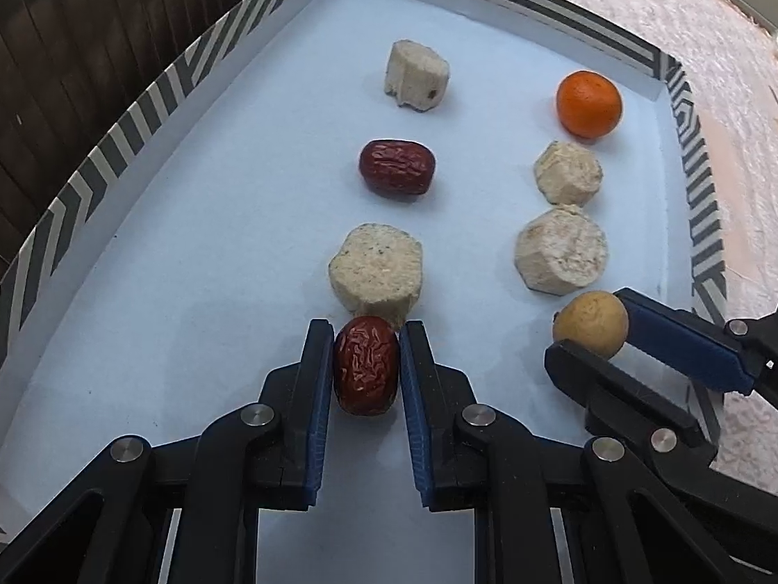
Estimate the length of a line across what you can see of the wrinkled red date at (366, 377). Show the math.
Physical size ~ 2.8 cm
Opposite edges: (366, 316), (366, 415)
Size in pixels = 415 - 316 = 99 px
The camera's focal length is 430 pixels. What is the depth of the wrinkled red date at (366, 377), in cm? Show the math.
Depth = focal length * physical size / size in pixels = 430 * 2.8 / 99 = 12.2 cm
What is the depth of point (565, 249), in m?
0.135
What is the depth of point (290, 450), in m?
0.075
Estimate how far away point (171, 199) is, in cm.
15.3
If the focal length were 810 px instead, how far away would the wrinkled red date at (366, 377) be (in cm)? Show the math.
Depth = focal length * physical size / size in pixels = 810 * 2.8 / 99 = 22.9 cm
